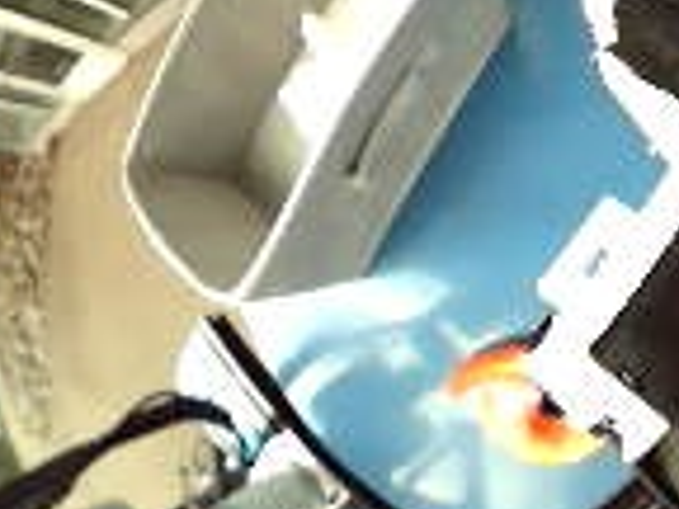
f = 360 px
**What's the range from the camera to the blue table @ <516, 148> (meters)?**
0.288 m, roughly.

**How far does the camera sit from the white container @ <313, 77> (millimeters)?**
The depth is 308 mm.

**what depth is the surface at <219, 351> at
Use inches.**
Estimated at 24.1 in.

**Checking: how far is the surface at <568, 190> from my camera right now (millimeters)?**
The camera is 264 mm from the surface at <568, 190>.

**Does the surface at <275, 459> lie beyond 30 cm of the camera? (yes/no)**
Yes

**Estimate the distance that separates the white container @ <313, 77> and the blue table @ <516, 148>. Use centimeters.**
Around 19.5 cm, point to point.

